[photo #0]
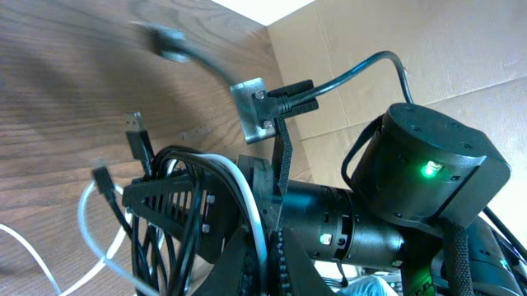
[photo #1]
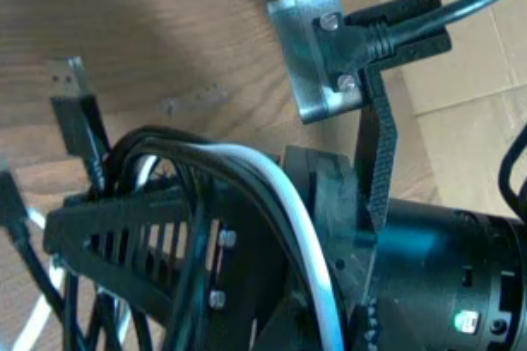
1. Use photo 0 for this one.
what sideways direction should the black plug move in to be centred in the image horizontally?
right
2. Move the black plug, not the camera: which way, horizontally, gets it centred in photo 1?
right
